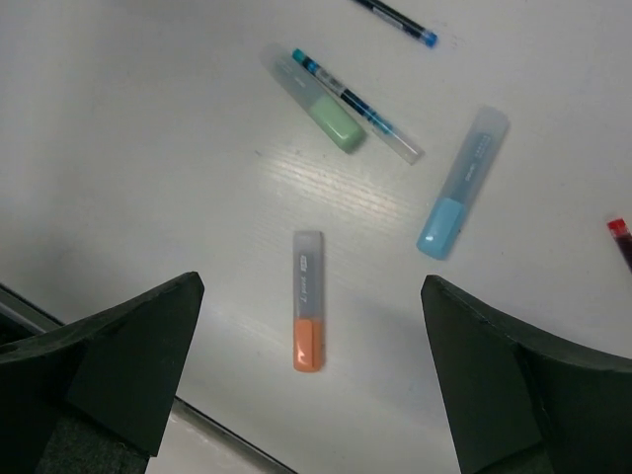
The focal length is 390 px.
How far into the scene is the orange marker @ <306, 345>, counting from the camera?
Answer:
Roughly 315 mm from the viewpoint.
How far into the scene is the surface at <185, 26>, counting from the camera?
Answer:
Roughly 369 mm from the viewpoint.
How far into the scene is the surface at <155, 81>, counting from the camera?
Answer:
Roughly 376 mm from the viewpoint.
How far into the scene is the surface at <616, 106>, counting from the camera?
Answer:
Roughly 273 mm from the viewpoint.
How far into the scene is the surface at <168, 180>, counting from the camera?
Answer:
Roughly 368 mm from the viewpoint.
How far into the scene is the surface at <86, 398>, counting from the camera?
Answer:
Roughly 80 mm from the viewpoint.
please estimate depth for the surface at <385, 106>
Answer:
The depth is 317 mm.
what is distance of the surface at <151, 451> to the camera
Answer:
Approximately 110 mm.
